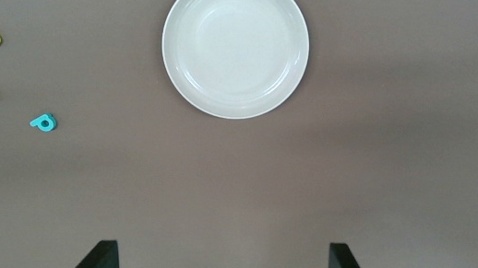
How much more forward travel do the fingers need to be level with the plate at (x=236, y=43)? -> 35.4 centimeters.
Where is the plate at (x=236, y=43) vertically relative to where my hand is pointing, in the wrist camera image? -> 12.8 centimeters up.
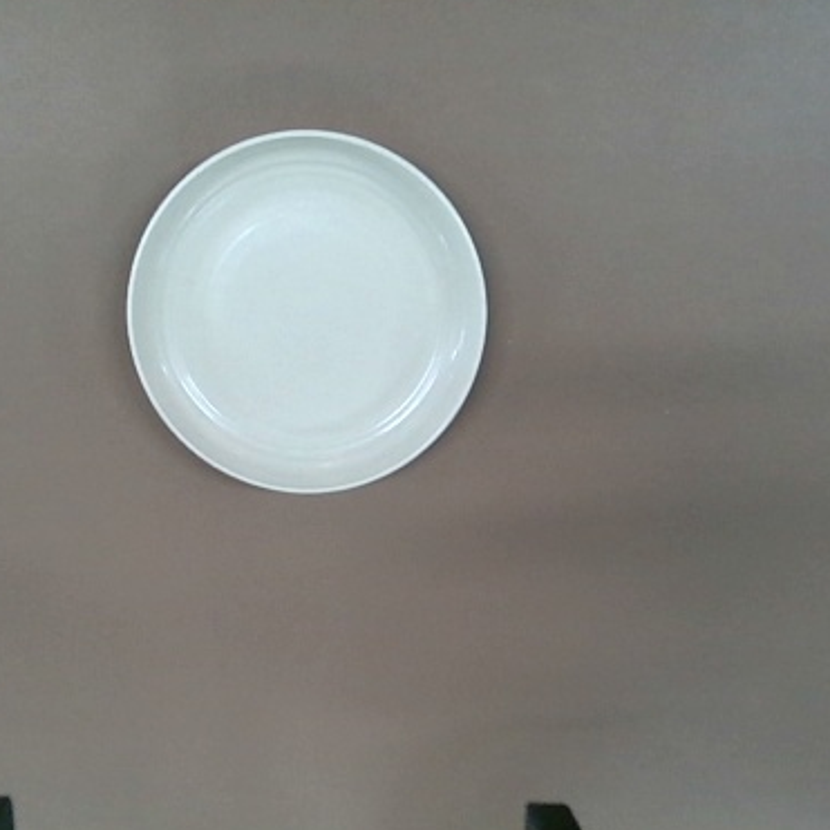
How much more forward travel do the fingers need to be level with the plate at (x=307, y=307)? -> 35.0 centimeters.
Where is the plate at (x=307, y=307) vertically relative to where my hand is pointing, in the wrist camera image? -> 13.4 centimeters up.
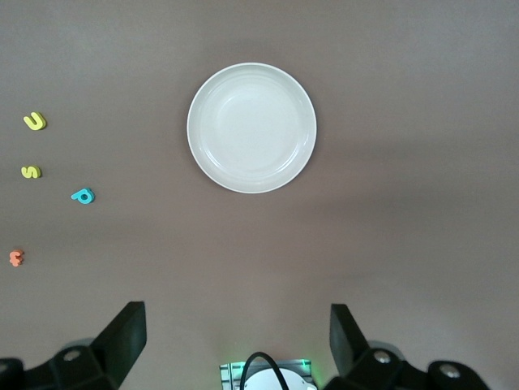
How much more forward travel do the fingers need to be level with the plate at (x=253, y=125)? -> 35.2 centimeters.
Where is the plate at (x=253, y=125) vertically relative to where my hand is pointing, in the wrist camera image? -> 13.2 centimeters up.
